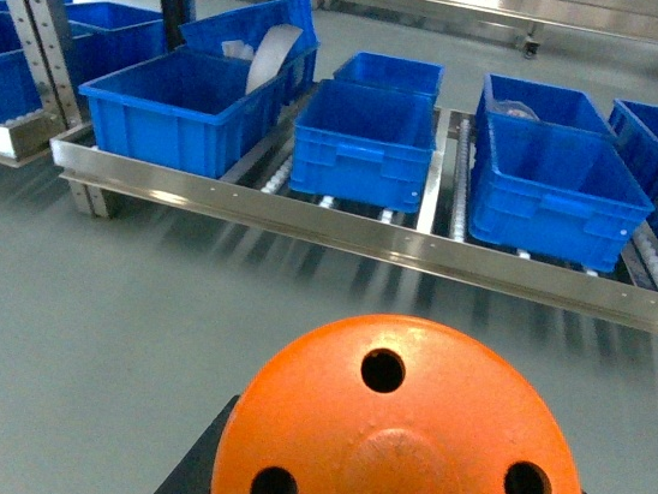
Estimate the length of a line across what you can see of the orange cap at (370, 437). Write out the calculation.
Actual size ≈ 5.1 cm
Edges: (221, 437), (563, 437)
Apparent size = 563 - 221 = 342 px
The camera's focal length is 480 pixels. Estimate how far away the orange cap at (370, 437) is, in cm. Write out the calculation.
Depth = focal length · actual size / apparent size = 480 · 5.1 / 342 = 7.2 cm
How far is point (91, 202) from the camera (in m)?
1.518
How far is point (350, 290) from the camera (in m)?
1.435
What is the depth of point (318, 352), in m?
0.074
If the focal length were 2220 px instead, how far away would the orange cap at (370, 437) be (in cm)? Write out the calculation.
Depth = focal length · actual size / apparent size = 2220 · 5.1 / 342 = 33.1 cm
